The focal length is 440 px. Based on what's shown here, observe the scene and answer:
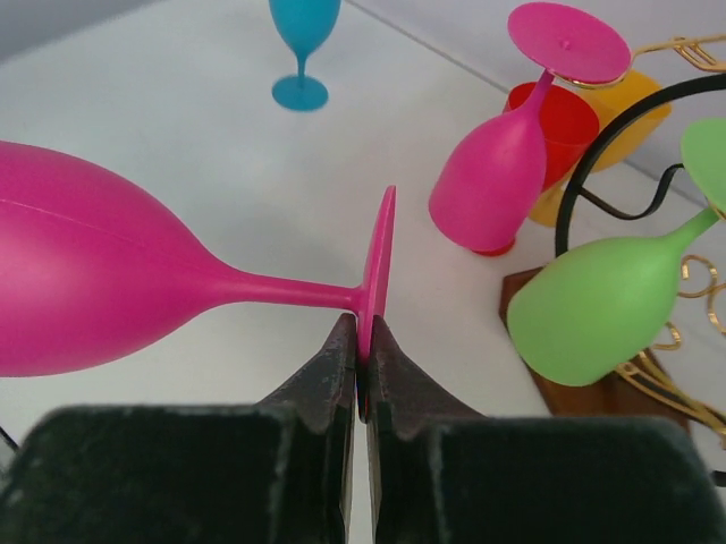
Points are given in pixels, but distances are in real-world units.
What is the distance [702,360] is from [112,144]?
69.3 centimetres

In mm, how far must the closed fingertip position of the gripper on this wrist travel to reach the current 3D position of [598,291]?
174

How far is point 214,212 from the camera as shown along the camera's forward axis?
471 mm

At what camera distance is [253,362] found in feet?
1.296

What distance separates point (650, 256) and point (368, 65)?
20.93 inches

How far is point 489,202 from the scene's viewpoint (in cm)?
33.4

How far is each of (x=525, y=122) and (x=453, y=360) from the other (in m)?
0.226

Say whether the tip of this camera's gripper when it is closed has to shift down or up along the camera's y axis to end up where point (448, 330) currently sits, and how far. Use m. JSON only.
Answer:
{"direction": "down", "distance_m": 0.042}

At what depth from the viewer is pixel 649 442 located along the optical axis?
0.033 metres

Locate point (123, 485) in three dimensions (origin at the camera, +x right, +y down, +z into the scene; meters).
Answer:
(-0.017, 0.015, 0.031)

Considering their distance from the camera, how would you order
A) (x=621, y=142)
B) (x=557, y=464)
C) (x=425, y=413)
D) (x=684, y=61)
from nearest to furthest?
1. (x=557, y=464)
2. (x=425, y=413)
3. (x=621, y=142)
4. (x=684, y=61)

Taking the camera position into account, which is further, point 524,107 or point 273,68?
point 273,68

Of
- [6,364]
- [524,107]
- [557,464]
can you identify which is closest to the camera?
[557,464]

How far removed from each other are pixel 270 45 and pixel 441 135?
0.285m

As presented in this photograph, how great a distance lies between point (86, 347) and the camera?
12.9cm

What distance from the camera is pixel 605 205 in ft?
1.274

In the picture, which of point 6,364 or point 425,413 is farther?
point 6,364

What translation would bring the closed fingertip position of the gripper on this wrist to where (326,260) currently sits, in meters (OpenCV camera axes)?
(-0.040, -0.029, 0.313)

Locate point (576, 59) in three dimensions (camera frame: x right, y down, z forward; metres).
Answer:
(0.120, -0.122, 0.251)

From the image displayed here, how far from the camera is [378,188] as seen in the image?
52.6cm

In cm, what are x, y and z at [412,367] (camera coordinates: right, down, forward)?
(1.0, 2.1, 9.8)

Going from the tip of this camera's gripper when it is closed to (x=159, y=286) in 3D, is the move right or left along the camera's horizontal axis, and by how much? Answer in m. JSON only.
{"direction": "left", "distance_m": 0.061}

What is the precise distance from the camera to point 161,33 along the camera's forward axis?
61.6 centimetres

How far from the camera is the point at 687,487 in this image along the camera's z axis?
31mm

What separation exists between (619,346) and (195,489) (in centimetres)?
28.8

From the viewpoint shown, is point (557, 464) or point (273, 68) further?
point (273, 68)

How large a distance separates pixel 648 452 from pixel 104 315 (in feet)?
0.443
